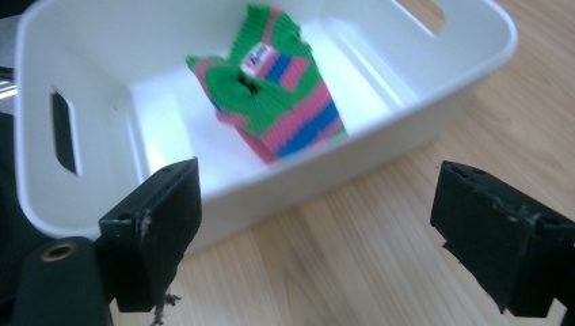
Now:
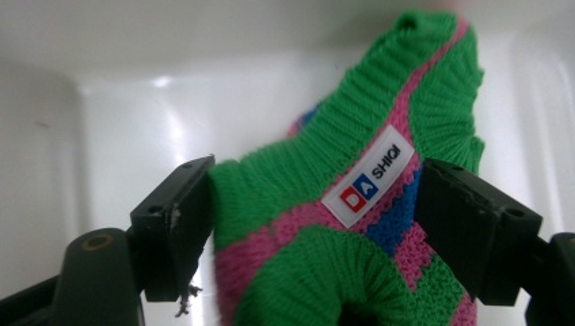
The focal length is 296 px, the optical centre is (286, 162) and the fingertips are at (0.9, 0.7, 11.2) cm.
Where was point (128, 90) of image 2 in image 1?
[150, 89]
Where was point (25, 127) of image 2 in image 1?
[107, 110]
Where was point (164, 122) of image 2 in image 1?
[172, 102]
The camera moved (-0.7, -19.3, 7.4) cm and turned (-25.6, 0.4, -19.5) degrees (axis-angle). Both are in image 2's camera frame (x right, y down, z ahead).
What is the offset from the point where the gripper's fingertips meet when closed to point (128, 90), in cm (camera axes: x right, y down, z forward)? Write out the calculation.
Match in image 1: (150, 89)
Lens distortion: small
Corrected for the turn = (150, 89) rotated by (25.6, -0.4, 19.5) degrees = (175, -142)
Disparity in y = -142 - 90 = -232 px
Pixels from centre = -142 - 162 = -304 px
Depth = (focal length * move down - pixels from centre * move ahead) / disparity = (296 * (-19.3) - (-304) * 7.4) / (-232) = (-5712.8 - (-2249.6)) / (-232) = -3463.2 / (-232) = 14.9 cm
Right of the camera: about -8.1 cm
Down from the camera: about -3.7 cm
From the fingertips = (right, down, depth) - fingertips = (-8.1, -3.7, 14.9) - (0.9, 0.7, 11.2) = (-9.0, -4.4, 3.7) cm
Between the fingers? no
